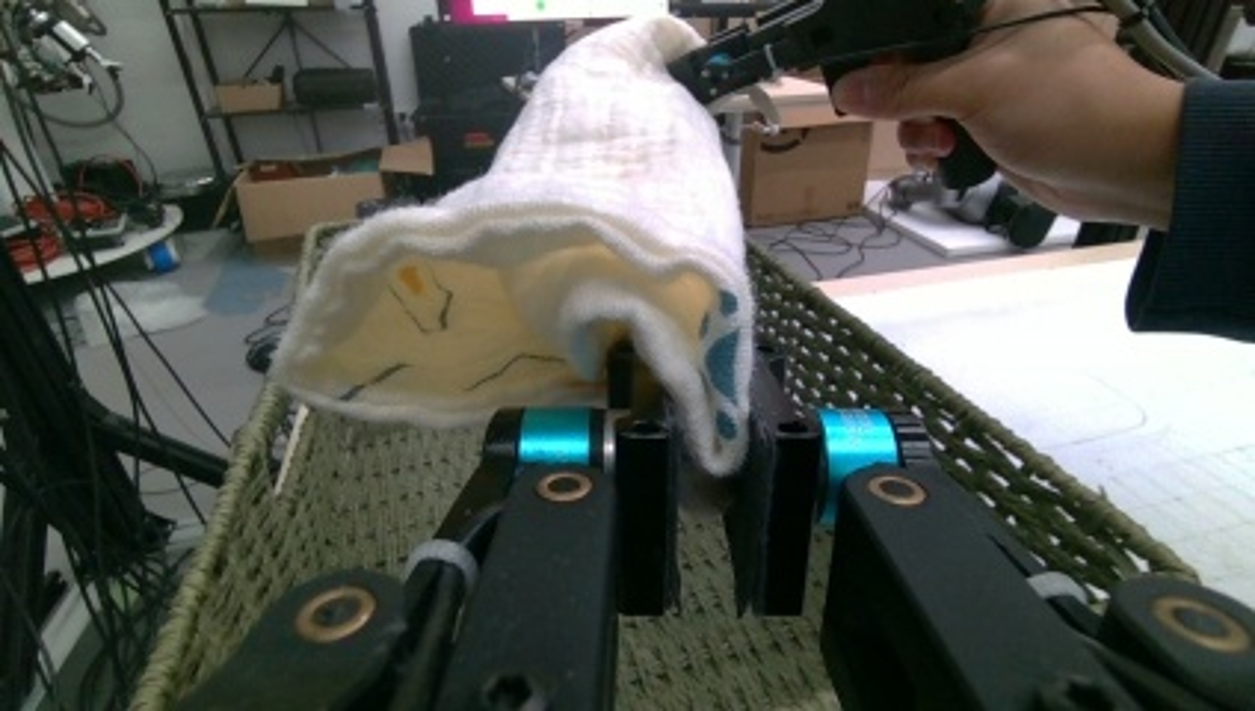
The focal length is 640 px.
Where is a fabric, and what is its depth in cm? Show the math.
Location: (1191, 288)
Opposite edges: (1189, 84), (1189, 330)
Size in the image = 330 - 84 = 246 px
Actual size ≈ 9.5 cm
Depth = focal length · actual size / size in the image = 640 · 9.5 / 246 = 24.7 cm
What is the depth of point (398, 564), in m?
0.322
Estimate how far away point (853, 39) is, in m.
0.255
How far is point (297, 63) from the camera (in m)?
2.719
